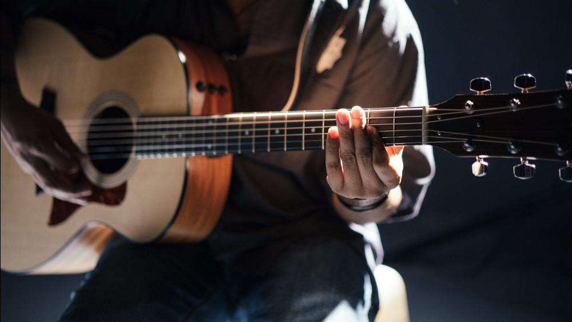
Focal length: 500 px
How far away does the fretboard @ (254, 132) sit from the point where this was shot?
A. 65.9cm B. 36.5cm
A
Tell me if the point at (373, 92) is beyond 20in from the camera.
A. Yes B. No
A
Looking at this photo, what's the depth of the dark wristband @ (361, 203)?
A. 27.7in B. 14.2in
A
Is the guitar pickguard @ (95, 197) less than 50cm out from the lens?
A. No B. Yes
A
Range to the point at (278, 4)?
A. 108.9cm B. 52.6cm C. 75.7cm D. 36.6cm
C
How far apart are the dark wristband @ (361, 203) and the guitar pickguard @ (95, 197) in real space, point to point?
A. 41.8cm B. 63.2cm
A
